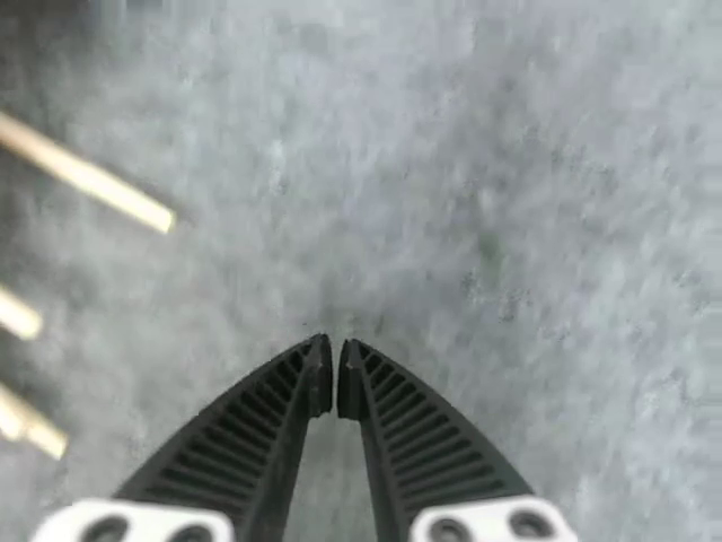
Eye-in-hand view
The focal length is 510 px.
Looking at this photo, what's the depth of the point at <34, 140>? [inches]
5.4
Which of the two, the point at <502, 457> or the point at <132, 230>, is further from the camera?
point at <132, 230>
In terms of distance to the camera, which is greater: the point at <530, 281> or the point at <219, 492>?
point at <530, 281>
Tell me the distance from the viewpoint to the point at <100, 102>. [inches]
5.6
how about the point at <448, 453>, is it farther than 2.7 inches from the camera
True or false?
true
